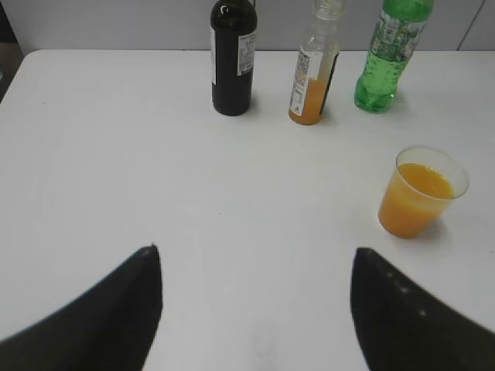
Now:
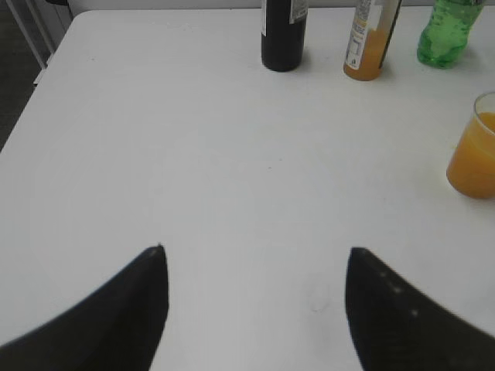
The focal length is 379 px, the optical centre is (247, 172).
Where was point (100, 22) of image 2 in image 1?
[51, 63]
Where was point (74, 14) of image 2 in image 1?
[24, 53]
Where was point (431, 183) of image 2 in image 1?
[365, 224]
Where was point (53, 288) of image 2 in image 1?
hidden
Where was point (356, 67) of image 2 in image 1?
[299, 114]
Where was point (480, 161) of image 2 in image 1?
[403, 208]
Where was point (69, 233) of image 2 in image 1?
[22, 289]
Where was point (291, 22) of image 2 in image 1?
[238, 74]
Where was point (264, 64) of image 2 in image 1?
[215, 108]
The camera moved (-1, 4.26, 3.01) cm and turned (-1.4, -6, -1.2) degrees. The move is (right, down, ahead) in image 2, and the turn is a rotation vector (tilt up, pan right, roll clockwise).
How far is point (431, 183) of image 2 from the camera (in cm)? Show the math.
In image 1: (365, 224)
Lens distortion: small
Without the rotation = (365, 224) rotated by (1.4, 6, 1.2) degrees = (409, 219)
Shift in y = 219 − 183 = 36 px
Pixels from centre = 219 − 172 = 47 px
Depth = (focal length × move down − pixels from centre × move ahead) / shift = (379 × 4.26 − 47 × 3.01) / 36 = (1614.54 − 141.47) / 36 = 1473.07 / 36 = 40.9 cm
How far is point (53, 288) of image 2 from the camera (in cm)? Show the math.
In image 1: hidden, so can't triangulate
Depth by eye ≈ 33.4 cm
